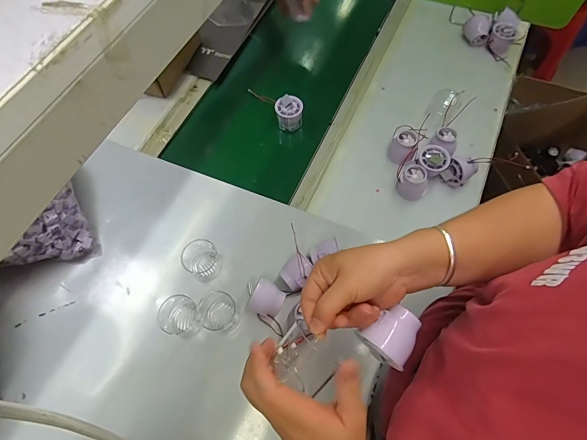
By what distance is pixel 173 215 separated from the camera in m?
0.665

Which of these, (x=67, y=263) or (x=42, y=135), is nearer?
(x=42, y=135)

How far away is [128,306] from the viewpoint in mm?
596

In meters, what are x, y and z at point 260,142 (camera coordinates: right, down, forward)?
(-0.078, -0.181, 0.838)

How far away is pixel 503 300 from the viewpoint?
0.929 feet

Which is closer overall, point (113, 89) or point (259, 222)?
point (113, 89)

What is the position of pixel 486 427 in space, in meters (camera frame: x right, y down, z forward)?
(0.127, 0.137, 0.237)

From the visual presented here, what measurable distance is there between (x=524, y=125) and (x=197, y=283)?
38.67 inches

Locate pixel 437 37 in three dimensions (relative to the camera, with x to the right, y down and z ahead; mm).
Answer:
(352, -448, 881)

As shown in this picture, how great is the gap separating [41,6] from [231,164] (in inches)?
25.05

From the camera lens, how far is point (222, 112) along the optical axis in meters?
0.821

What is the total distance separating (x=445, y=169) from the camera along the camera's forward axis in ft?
2.283

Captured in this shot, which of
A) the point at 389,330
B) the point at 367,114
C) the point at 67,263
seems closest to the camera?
the point at 389,330

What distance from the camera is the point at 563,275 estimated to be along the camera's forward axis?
0.843 ft

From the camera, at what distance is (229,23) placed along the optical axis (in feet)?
2.964

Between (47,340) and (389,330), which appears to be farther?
(47,340)

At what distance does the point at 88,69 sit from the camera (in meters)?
0.198

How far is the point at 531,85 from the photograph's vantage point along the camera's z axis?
132.1 cm

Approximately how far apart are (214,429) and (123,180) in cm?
46.8

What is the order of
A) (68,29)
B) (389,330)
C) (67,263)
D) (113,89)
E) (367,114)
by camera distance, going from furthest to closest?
(367,114)
(67,263)
(389,330)
(113,89)
(68,29)

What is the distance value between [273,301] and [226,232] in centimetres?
15.4

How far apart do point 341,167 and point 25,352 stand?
641 mm

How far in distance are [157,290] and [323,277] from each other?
36.6cm
